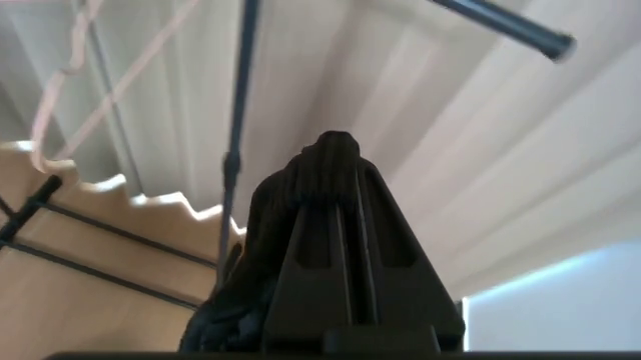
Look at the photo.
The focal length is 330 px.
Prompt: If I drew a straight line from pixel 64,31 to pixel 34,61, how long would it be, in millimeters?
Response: ~154 millimeters

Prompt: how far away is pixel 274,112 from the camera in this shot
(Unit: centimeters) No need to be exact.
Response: Pixel 274,112 sits about 83 centimeters away.

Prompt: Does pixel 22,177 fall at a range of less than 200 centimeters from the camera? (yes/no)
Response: Yes.

